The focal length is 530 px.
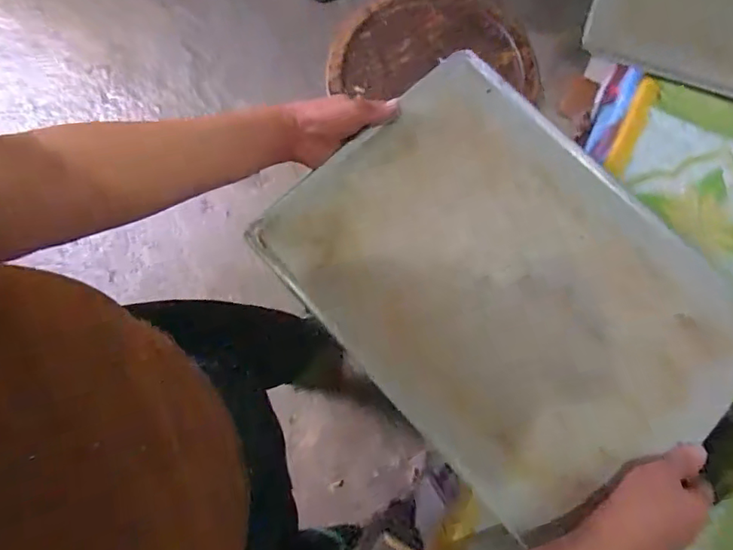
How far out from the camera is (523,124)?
552 millimetres

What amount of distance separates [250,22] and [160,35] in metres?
0.264

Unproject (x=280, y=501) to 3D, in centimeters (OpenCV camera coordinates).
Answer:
(-17.9, 49.3, 125.5)

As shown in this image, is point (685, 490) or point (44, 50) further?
point (44, 50)

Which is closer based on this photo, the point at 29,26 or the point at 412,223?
the point at 412,223

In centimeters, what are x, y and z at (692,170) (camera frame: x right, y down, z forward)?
(39.5, -12.6, 58.6)

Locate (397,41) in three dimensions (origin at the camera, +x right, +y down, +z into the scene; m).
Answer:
(0.051, -0.374, 0.806)

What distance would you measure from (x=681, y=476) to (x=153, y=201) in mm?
525

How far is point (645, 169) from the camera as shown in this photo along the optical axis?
58.8 cm

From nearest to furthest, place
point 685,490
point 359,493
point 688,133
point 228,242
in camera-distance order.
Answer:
1. point 685,490
2. point 688,133
3. point 359,493
4. point 228,242

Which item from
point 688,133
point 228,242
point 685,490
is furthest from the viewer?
point 228,242

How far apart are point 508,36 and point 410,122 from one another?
0.337 meters

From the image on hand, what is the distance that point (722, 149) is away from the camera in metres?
0.575

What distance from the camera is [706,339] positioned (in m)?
0.502

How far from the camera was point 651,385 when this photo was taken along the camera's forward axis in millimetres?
493

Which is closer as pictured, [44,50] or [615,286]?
[615,286]

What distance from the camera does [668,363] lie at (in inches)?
19.59

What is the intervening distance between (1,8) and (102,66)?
0.337 m

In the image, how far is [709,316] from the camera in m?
0.509

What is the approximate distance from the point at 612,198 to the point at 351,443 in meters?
0.947

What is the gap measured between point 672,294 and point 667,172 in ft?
0.554

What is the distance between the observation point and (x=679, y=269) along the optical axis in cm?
52.0

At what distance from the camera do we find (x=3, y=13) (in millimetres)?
1589
